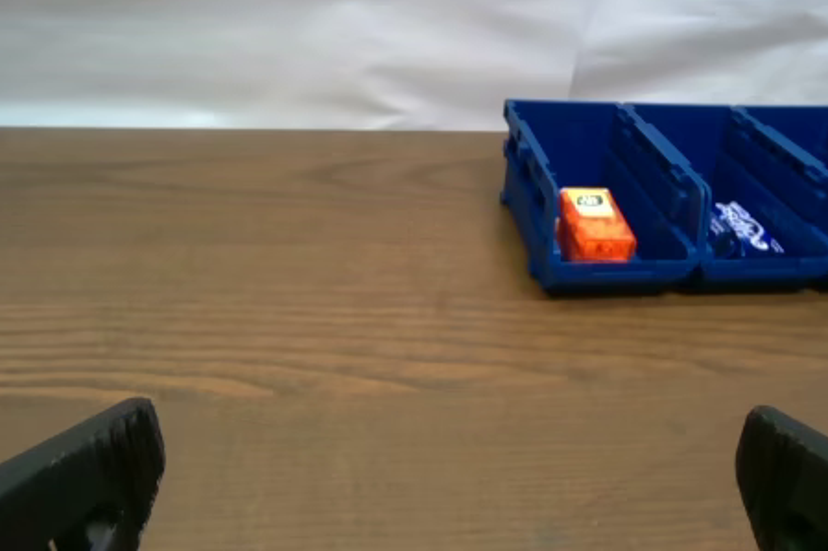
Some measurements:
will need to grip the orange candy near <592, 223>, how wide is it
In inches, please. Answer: 1.8 inches.
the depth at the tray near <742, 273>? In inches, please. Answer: 15.5 inches.
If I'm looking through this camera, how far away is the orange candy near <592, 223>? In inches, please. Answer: 15.7 inches.
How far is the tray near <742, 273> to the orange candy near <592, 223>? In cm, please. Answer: 10.4 centimetres.
